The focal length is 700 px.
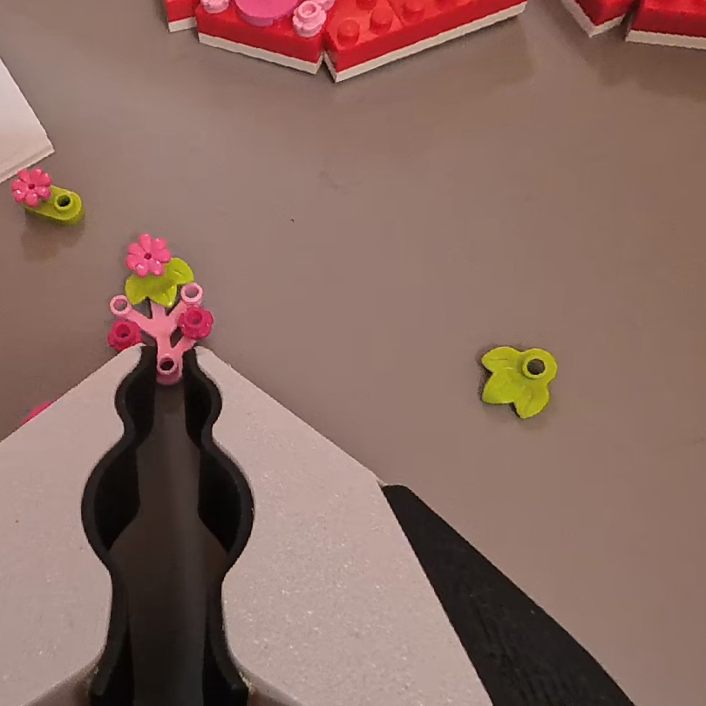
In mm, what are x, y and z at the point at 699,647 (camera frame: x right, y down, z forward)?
(60, 56, 146)

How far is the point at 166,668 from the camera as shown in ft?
0.42

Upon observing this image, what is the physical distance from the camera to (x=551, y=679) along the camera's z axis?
7.5 cm

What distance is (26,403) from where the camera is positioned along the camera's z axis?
0.14 meters

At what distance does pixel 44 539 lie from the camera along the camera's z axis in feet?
0.26

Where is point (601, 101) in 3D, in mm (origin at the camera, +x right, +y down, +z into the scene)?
(52, -56, 189)

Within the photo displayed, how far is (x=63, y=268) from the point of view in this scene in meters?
0.16

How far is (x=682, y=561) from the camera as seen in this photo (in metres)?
0.15

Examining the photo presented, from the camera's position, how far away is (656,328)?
16.9 cm

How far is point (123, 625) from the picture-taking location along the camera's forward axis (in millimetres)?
70

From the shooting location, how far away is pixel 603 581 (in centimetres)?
14.8
